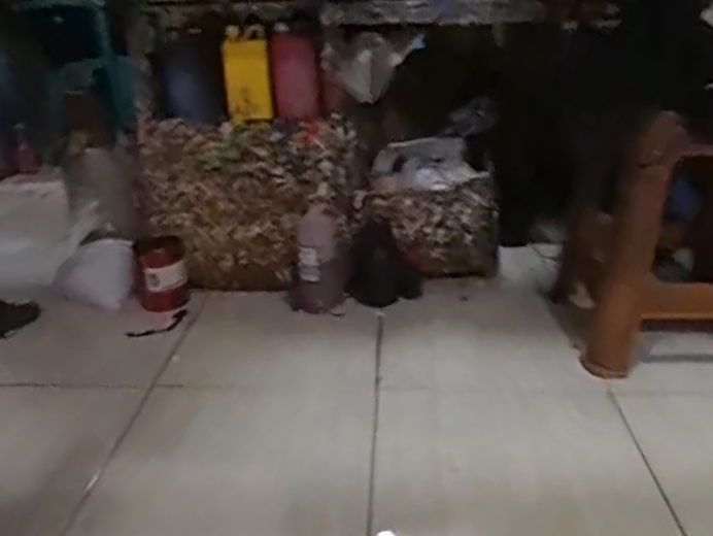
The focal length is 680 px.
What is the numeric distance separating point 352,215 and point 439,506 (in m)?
0.775

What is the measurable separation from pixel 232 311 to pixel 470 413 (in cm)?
59.4

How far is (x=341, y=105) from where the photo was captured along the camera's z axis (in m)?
1.457

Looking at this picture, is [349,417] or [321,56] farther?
[321,56]

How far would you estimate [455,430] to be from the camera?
1035 mm

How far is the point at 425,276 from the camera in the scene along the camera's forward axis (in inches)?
60.56

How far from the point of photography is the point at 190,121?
1475 mm

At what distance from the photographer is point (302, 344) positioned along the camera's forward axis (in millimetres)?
1343

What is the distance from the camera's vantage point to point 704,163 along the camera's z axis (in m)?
1.368

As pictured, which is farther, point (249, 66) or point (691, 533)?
point (249, 66)

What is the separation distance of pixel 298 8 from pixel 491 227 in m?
0.618

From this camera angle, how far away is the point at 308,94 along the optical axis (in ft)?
4.646

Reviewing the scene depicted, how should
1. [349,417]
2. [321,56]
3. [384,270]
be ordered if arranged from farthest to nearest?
[384,270] → [321,56] → [349,417]

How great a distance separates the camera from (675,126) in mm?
1125

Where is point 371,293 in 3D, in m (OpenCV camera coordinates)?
(0.032, 0.054, 1.464)

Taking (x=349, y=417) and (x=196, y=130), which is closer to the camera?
(x=349, y=417)

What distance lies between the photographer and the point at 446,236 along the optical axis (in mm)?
1499

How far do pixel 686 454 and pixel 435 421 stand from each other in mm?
378

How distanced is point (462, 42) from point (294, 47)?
0.760 meters

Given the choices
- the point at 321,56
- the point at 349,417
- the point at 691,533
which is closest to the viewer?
the point at 691,533

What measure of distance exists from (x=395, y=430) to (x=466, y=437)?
0.369 feet

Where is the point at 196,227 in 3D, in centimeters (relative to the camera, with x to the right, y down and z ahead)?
(-36.6, -9.3, 155.2)

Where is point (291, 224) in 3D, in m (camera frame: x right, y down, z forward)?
(-0.145, -0.097, 1.509)
